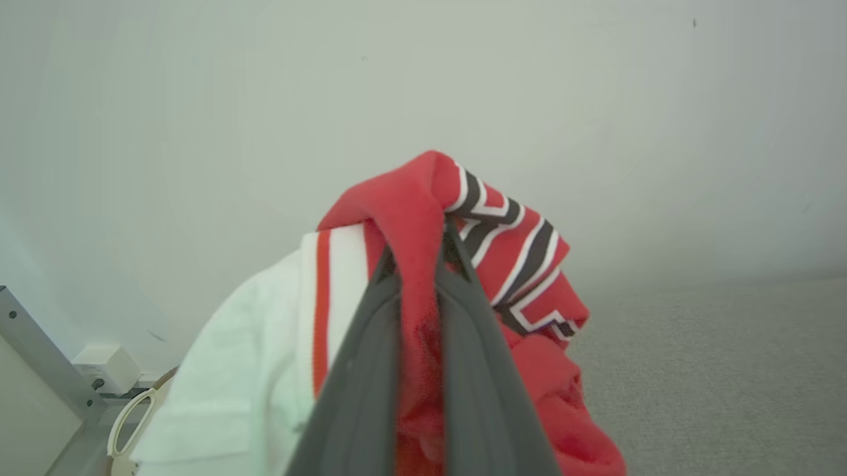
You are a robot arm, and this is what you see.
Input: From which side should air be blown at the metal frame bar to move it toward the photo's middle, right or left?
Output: Left
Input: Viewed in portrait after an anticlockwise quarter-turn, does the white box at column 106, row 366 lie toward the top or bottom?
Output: Bottom
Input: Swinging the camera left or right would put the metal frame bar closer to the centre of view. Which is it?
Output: Left
